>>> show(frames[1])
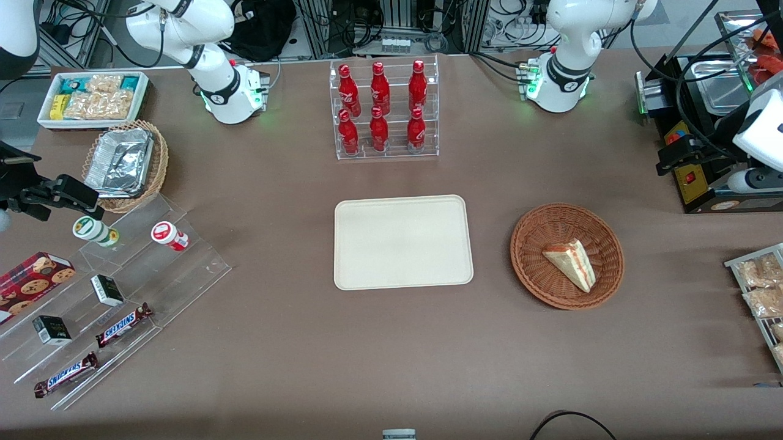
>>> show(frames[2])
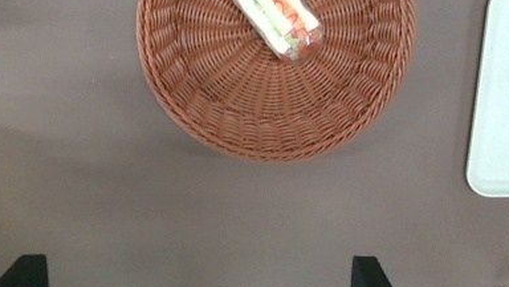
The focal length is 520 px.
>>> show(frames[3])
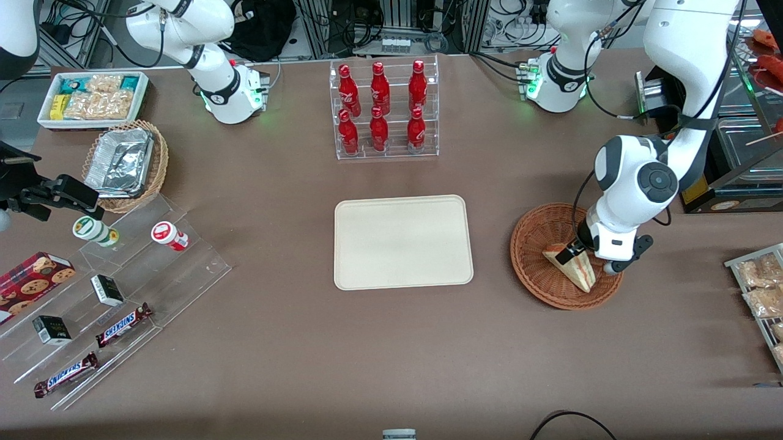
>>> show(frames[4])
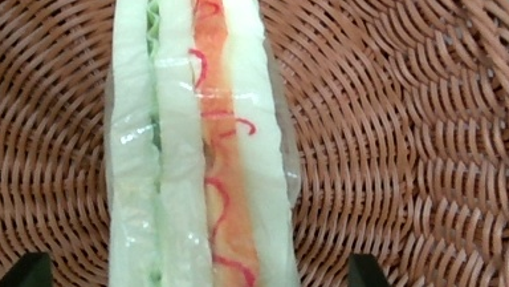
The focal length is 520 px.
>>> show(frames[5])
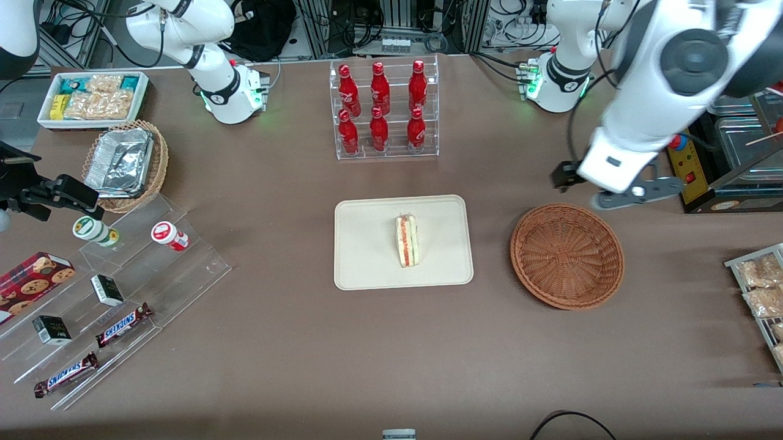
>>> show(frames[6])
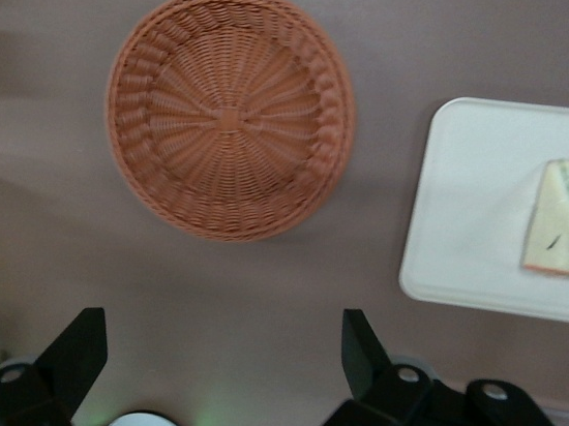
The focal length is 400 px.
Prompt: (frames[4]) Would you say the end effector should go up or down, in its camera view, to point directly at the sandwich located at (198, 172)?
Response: up

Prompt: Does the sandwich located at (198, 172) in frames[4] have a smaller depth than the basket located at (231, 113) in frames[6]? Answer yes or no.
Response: yes

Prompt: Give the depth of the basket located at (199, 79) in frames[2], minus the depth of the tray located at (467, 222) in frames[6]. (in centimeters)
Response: 8.6cm

